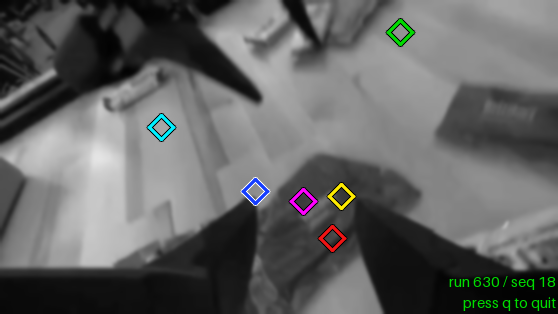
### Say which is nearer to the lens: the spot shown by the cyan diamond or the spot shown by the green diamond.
the spot shown by the green diamond

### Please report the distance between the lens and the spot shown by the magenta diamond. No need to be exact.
178 mm

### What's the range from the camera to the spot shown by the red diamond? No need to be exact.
159 mm

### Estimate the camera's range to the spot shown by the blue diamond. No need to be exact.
203 mm

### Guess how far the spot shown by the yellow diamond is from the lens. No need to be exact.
172 mm

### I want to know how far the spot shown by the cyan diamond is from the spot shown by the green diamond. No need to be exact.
244 mm

